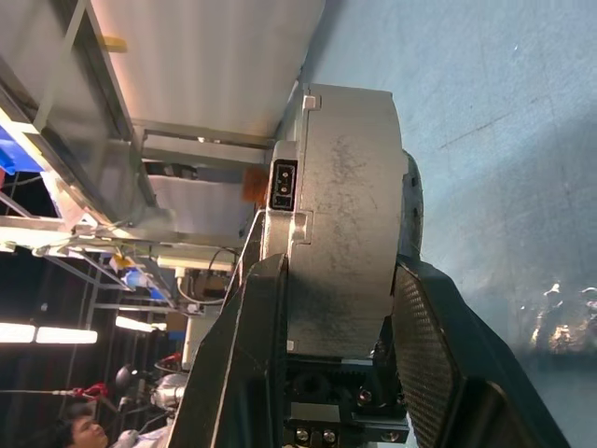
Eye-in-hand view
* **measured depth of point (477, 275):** 20.0 cm
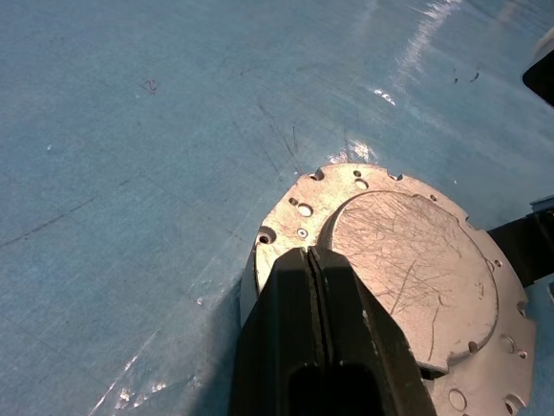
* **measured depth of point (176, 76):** 22.5 cm
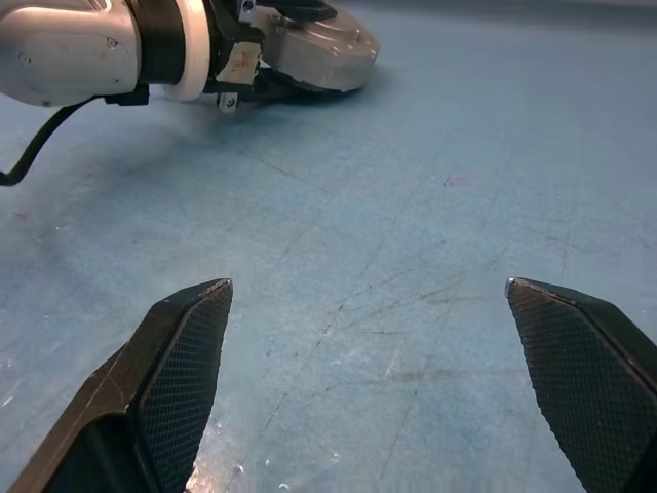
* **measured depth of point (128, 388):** 6.2 cm
